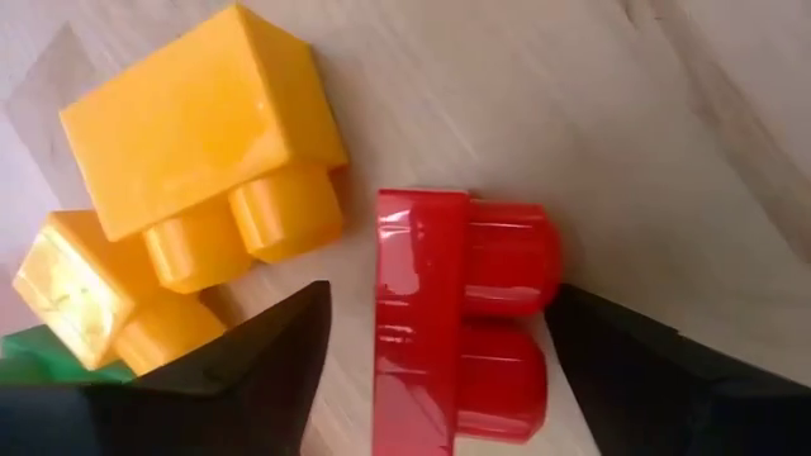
The Euclidean distance from the gripper fingertips to the small red block at 456,322 is 2.3 centimeters.
